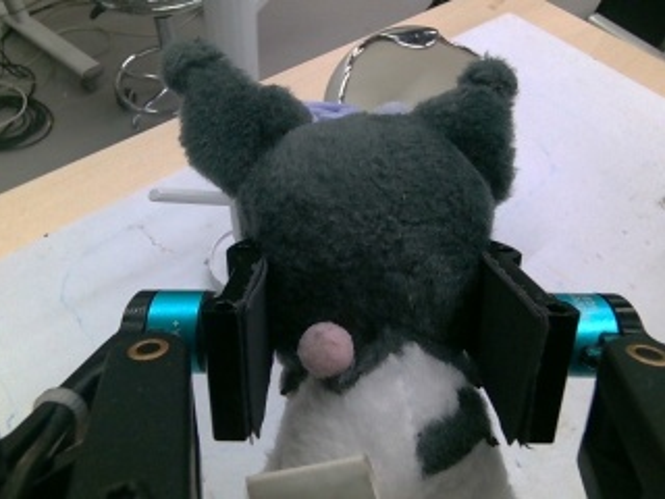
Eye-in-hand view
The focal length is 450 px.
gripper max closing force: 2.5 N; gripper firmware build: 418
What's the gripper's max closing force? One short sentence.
The gripper's max closing force is 2.5 N.
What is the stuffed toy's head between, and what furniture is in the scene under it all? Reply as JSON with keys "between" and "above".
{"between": "two black gripper jaws", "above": "table"}
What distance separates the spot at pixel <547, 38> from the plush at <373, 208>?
roughly 59.2cm
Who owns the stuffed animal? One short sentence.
I can't tell from the photo who owns it.
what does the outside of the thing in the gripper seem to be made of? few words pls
Soft, fuzzy plush fabric
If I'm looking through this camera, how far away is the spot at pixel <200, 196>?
roughly 23.8cm
